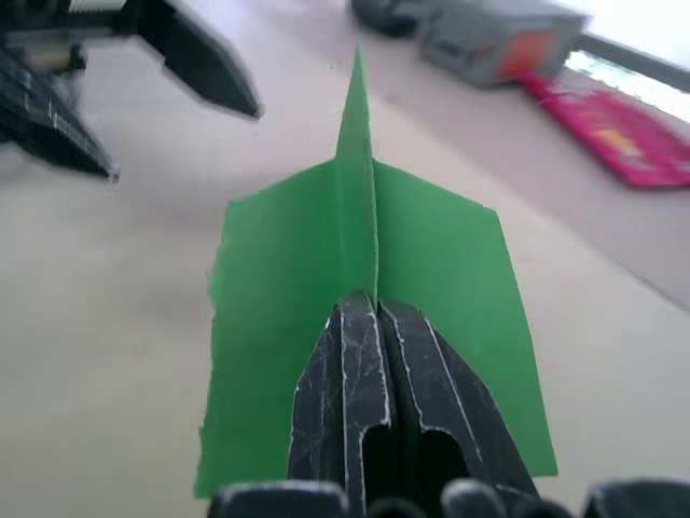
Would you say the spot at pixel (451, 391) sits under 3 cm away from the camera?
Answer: No.
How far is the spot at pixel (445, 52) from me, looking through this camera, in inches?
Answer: Approx. 18 in.
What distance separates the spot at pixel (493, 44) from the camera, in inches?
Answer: Approx. 16 in.
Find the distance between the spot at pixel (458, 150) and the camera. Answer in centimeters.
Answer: Approx. 33 cm.
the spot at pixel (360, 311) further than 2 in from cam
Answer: Yes.
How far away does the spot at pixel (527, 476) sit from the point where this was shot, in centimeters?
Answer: Approx. 6 cm.
